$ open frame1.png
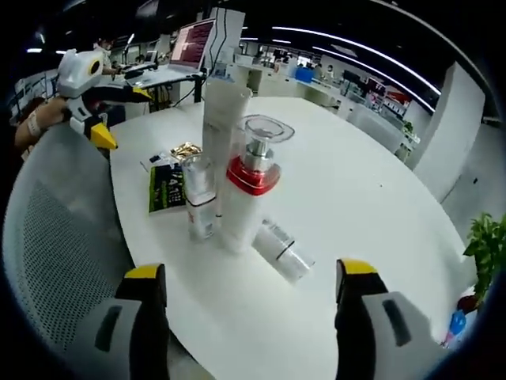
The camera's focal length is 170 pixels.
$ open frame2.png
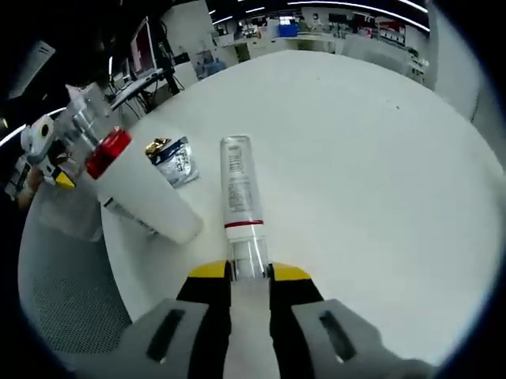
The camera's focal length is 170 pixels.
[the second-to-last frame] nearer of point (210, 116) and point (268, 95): point (210, 116)
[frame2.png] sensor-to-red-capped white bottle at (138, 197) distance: 97 millimetres
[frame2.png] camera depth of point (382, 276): 100 millimetres
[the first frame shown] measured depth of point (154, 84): 389 millimetres
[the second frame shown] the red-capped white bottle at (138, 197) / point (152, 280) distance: 112 millimetres
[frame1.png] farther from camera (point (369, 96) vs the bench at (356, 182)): point (369, 96)
